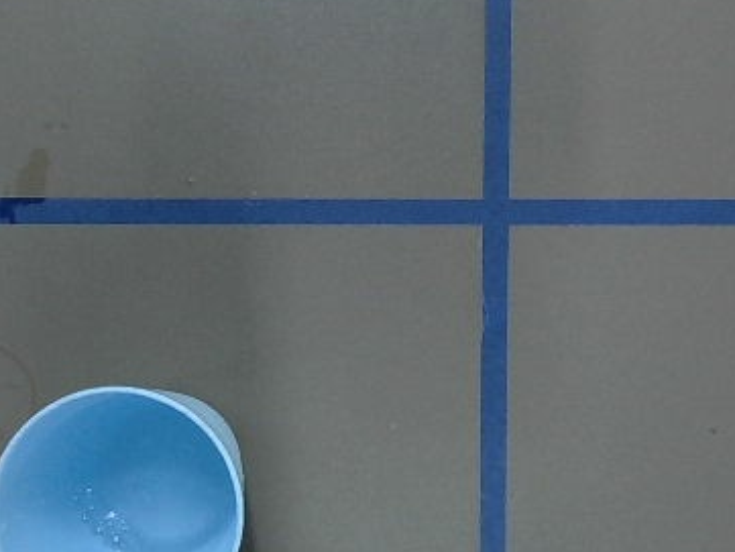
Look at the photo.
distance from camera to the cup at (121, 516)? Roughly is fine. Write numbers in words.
Thirty-six centimetres.
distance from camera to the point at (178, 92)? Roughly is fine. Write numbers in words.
Thirty-six centimetres.
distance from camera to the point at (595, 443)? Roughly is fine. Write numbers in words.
Thirty-seven centimetres.
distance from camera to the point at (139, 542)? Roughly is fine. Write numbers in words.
Thirty-five centimetres.
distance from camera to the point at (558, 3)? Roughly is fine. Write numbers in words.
Thirty-seven centimetres.
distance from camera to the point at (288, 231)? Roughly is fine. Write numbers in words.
Thirty-six centimetres.
